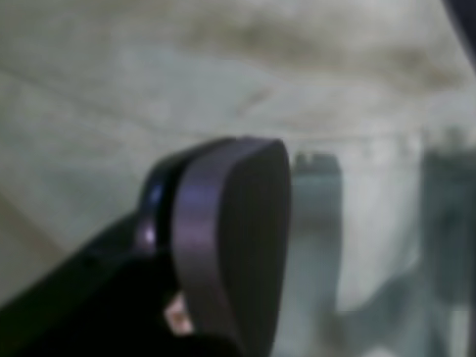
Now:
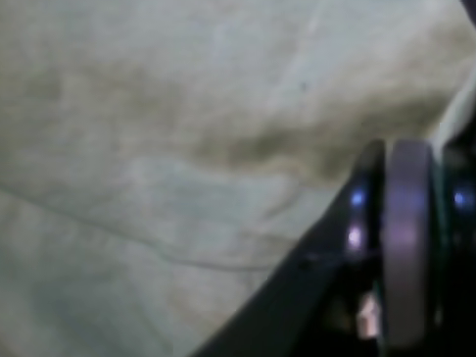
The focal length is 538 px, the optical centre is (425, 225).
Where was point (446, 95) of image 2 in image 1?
[410, 3]
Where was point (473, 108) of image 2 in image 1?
[433, 14]
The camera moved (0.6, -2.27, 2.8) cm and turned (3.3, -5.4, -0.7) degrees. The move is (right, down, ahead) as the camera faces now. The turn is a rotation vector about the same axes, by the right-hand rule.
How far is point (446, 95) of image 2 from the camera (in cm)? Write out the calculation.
Match in image 1: (410, 3)
Lens distortion: small
Without the rotation = (410, 3) rotated by (-3.3, 5.4, 0.7) degrees = (463, 38)
Parallax in y = 38 - 95 = -57 px
Pixels from centre = 38 - 225 = -187 px
Depth = (focal length * move down - pixels from centre * move ahead) / parallax = (538 * (-2.27) - (-187) * 2.8) / (-57) = (-1221.26 - (-523.6)) / (-57) = -697.66 / (-57) = 12.2 cm
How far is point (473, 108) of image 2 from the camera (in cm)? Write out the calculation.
Match in image 1: (433, 14)
Lens distortion: small
Without the rotation = (433, 14) rotated by (-3.3, 5.4, 0.7) degrees = (486, 48)
Parallax in y = 48 - 108 = -60 px
Pixels from centre = 48 - 225 = -177 px
Depth = (focal length * move down - pixels from centre * move ahead) / parallax = (538 * (-2.27) - (-177) * 2.8) / (-60) = (-1221.26 - (-495.6)) / (-60) = -725.66 / (-60) = 12.1 cm
